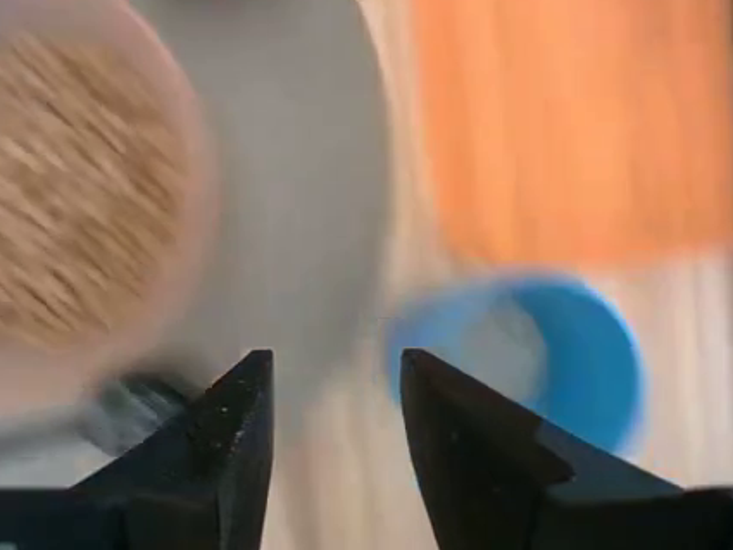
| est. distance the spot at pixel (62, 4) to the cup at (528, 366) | 28.7 cm. |
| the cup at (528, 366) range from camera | 29.5 cm. |
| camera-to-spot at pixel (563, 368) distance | 27.7 cm. |
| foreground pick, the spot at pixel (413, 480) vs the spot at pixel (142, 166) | The spot at pixel (142, 166). |
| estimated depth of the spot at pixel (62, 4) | 23.9 cm. |
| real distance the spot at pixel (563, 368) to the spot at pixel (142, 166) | 21.5 cm. |
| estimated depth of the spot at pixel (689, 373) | 31.5 cm. |
